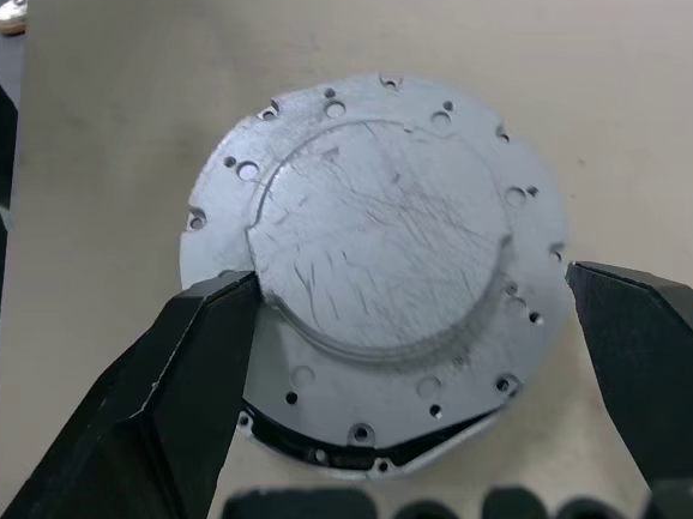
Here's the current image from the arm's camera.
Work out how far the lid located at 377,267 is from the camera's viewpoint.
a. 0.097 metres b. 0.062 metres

a

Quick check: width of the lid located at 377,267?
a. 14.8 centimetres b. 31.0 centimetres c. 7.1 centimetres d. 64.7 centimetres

c

